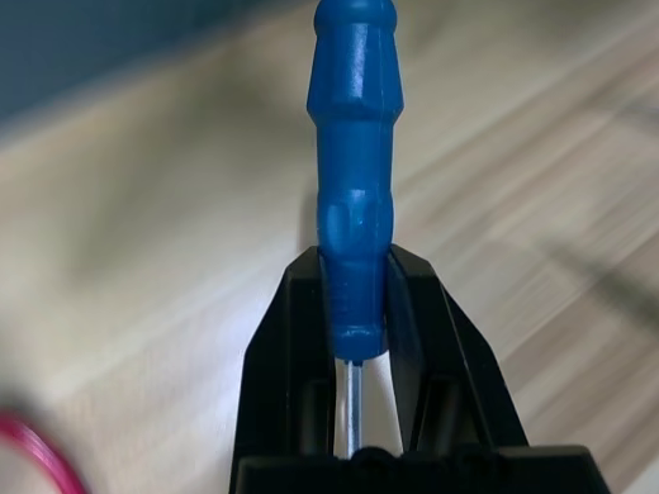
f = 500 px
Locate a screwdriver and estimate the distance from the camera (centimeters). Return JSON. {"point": [352, 160], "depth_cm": 11.5}
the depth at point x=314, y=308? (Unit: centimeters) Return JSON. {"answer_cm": 9.6}
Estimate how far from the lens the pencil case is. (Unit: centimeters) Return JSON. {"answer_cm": null}
